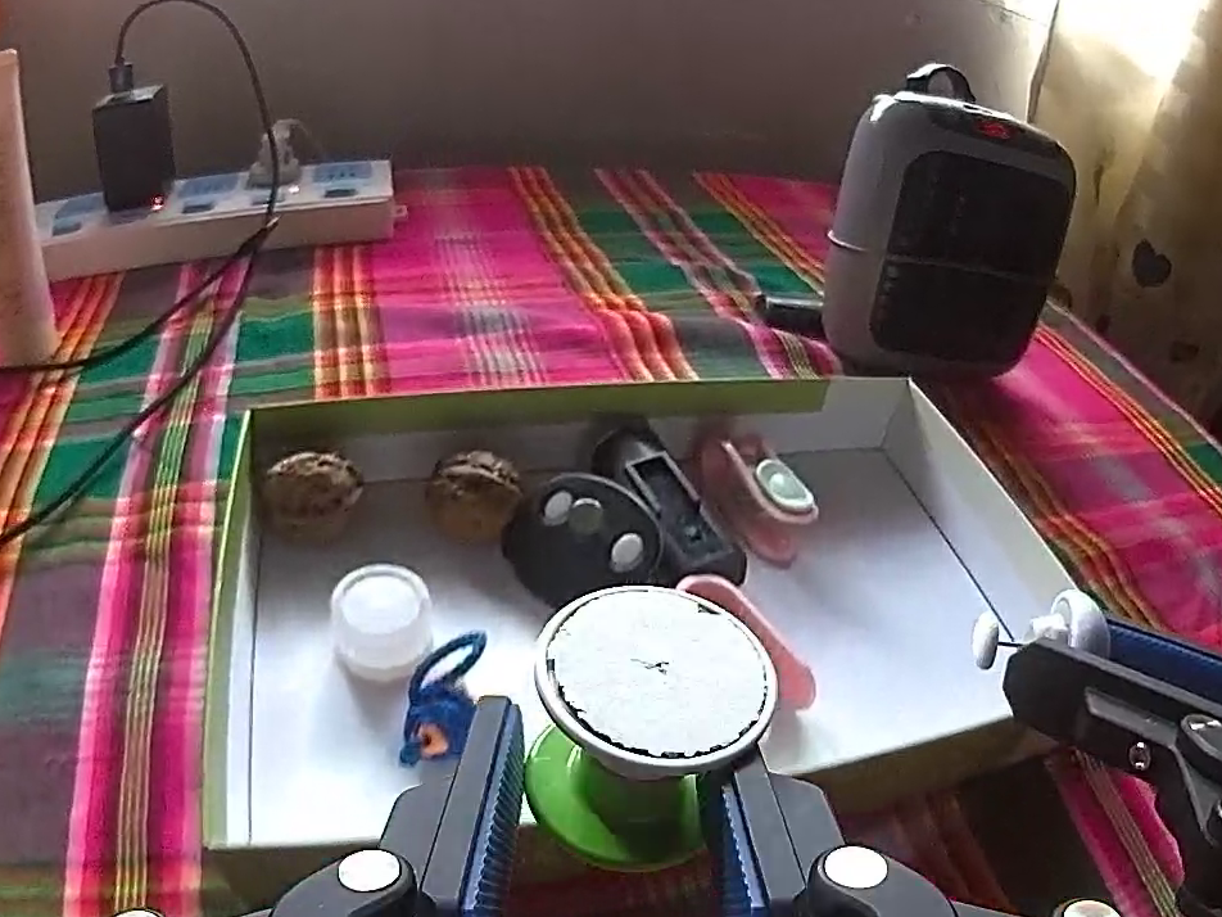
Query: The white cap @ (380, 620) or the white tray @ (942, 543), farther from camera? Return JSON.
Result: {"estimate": "white tray"}
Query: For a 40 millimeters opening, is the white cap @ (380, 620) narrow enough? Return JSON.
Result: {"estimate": true}
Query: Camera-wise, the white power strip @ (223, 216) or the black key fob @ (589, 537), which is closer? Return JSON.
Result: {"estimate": "black key fob"}
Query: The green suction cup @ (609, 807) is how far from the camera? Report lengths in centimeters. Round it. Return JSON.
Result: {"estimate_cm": 11}
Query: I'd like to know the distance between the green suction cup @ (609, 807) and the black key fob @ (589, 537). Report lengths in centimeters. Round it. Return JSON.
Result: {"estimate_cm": 12}
